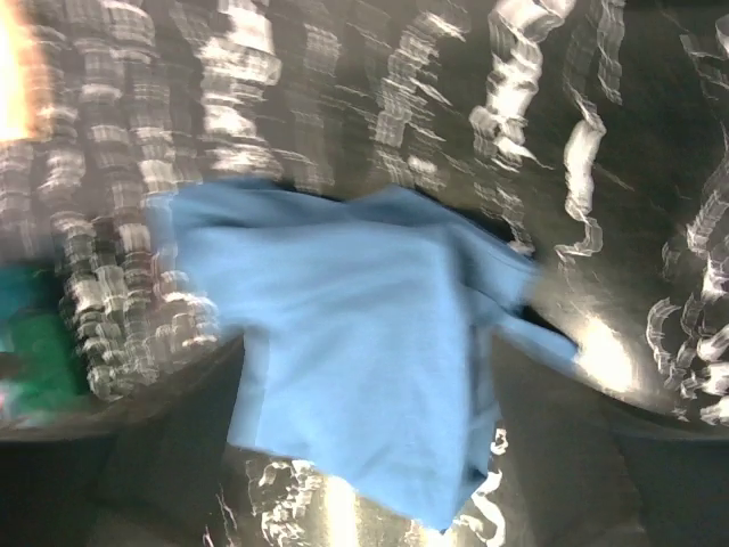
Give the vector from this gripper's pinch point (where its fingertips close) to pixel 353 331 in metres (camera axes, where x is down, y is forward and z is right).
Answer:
(0.013, 0.127, -0.008)

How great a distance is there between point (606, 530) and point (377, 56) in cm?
27.4

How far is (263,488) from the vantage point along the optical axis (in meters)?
0.438

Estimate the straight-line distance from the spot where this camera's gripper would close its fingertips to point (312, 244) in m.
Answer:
0.134

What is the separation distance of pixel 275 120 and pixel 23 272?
0.436 metres

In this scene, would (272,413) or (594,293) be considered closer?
(594,293)

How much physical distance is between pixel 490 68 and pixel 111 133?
35.4 cm

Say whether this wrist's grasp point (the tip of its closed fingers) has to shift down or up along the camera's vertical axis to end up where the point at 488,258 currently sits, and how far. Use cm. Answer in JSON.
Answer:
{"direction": "up", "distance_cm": 3.1}

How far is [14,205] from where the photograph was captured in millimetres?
533

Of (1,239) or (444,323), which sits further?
(1,239)

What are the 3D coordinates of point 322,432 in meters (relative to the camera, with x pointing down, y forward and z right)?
(0.109, 0.316, -0.033)

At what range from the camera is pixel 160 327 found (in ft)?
1.489

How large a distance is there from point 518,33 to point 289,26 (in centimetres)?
15.4

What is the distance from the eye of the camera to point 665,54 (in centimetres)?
21.1

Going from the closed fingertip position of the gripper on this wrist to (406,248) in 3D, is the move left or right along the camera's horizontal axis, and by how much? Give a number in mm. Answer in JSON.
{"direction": "right", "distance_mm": 23}

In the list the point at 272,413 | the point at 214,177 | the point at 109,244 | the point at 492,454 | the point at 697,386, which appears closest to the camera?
the point at 697,386

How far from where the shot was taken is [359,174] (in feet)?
0.998

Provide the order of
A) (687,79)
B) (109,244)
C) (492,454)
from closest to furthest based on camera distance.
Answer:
1. (687,79)
2. (492,454)
3. (109,244)

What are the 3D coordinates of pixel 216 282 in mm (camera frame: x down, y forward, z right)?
(3, 318, -109)

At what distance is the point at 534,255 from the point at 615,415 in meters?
0.197

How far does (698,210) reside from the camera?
220mm

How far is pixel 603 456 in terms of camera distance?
0.251 feet

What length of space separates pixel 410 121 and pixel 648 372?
0.202 m

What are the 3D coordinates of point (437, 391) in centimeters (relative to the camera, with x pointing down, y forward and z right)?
(6.7, 26.3, 4.1)

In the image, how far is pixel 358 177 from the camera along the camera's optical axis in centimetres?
30.5

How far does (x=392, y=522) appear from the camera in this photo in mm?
369

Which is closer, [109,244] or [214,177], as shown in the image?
[214,177]
